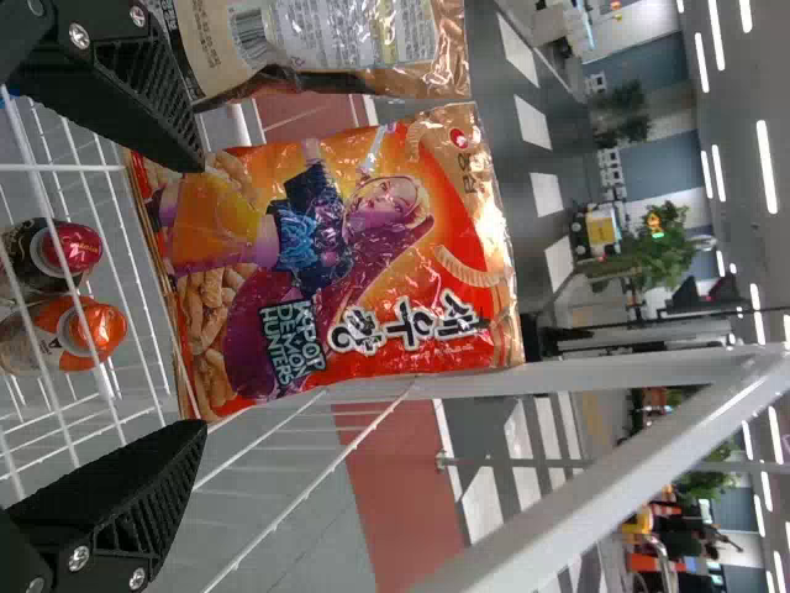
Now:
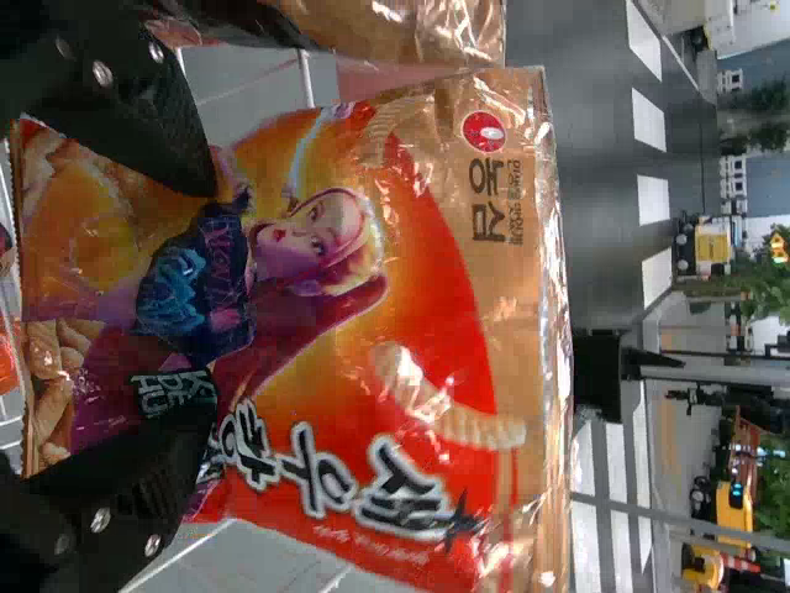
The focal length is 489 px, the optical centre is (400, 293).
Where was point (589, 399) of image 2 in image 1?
hidden
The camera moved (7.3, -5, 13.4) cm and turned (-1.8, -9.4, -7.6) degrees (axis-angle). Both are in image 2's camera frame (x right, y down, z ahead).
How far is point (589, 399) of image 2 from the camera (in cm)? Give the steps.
Match in image 1: hidden, so can't triangulate
Depth by eye ≈ 341.7 cm
